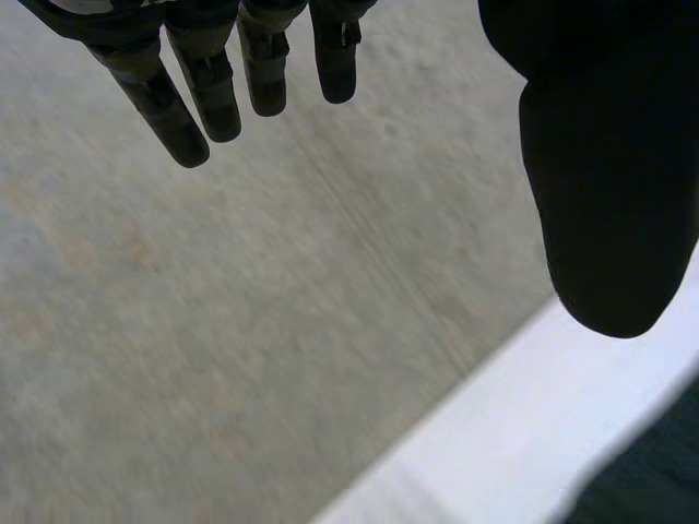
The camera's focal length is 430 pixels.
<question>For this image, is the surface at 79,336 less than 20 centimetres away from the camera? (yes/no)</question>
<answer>no</answer>
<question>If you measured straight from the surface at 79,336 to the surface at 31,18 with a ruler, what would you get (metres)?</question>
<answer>0.363 metres</answer>
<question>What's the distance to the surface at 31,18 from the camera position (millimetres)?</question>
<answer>478 millimetres</answer>
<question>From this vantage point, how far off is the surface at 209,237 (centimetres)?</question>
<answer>52.5 centimetres</answer>
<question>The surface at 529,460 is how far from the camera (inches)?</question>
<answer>16.6 inches</answer>
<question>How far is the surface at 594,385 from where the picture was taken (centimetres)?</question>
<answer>45.9 centimetres</answer>
